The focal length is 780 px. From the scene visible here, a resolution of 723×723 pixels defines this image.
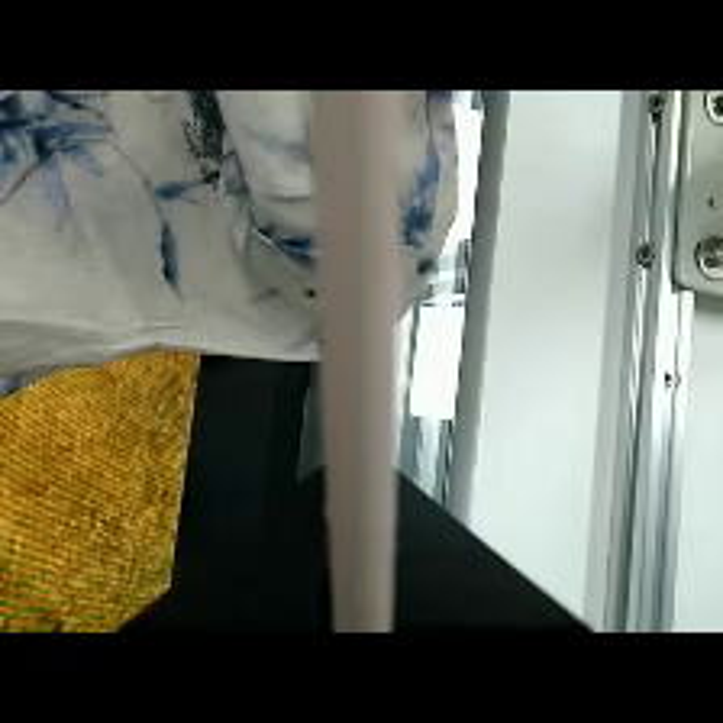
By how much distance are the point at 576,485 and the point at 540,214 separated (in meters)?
0.116

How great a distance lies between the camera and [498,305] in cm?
31.8

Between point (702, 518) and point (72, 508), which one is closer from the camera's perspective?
point (72, 508)

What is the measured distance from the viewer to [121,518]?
253 millimetres

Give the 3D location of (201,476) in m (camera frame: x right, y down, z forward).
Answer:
(-0.047, 0.036, 0.271)

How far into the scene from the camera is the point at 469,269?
1.028 feet

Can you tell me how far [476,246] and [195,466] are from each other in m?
0.142

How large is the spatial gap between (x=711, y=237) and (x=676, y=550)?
0.141 meters

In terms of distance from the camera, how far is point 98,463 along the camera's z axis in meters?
0.250

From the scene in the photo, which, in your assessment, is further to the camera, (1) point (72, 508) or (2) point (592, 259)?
(2) point (592, 259)

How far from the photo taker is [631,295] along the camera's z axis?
0.347m

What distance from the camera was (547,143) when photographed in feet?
1.082

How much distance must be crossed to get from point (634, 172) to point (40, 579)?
29.6 cm

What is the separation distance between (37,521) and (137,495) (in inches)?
1.24

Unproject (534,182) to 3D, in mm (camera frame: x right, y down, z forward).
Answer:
(83, -81, 327)

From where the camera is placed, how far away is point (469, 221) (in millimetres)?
314

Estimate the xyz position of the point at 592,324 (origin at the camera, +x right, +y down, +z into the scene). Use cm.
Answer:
(11.1, -2.2, 33.7)

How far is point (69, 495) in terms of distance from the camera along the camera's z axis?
24.6 centimetres

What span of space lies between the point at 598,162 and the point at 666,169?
0.116 feet

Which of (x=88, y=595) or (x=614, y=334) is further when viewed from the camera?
(x=614, y=334)

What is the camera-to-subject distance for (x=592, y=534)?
33.3 centimetres
